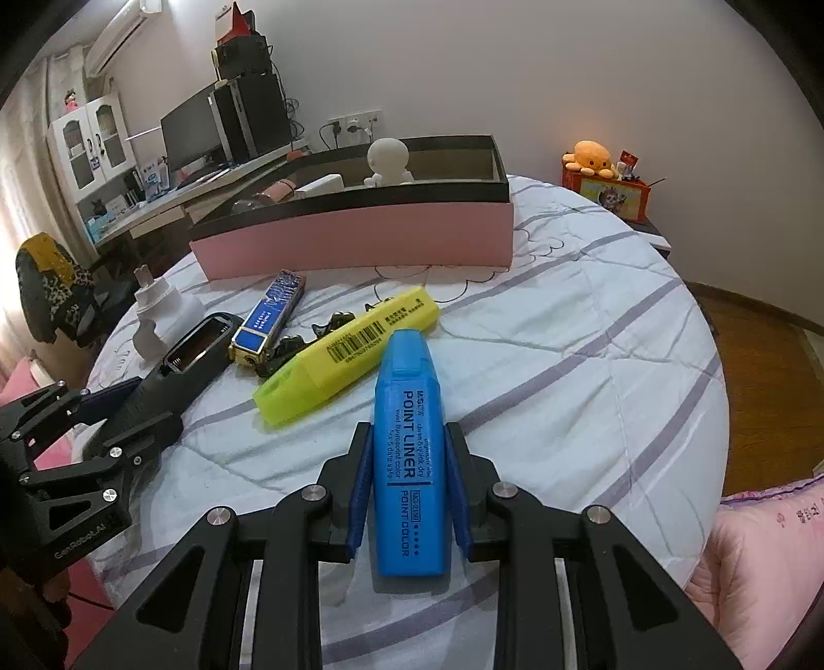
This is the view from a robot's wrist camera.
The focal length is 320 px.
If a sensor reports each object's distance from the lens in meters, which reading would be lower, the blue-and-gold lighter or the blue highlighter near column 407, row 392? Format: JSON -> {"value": "the blue highlighter"}
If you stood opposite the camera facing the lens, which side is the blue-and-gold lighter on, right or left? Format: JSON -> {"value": "right"}
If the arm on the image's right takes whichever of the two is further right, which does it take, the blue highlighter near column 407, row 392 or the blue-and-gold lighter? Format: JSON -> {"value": "the blue highlighter"}
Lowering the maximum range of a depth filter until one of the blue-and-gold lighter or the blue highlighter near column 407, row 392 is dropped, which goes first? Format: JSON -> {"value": "the blue-and-gold lighter"}
